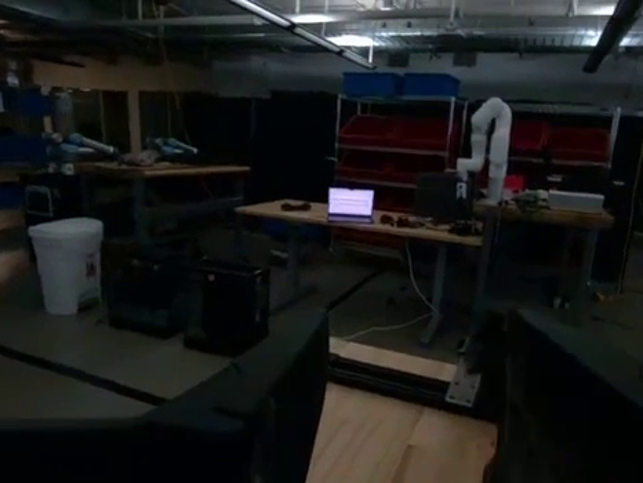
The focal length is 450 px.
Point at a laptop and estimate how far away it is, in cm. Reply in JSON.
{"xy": [349, 206], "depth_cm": 306.1}
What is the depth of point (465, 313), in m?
3.309
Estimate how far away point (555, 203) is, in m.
2.500
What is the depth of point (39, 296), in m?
3.316
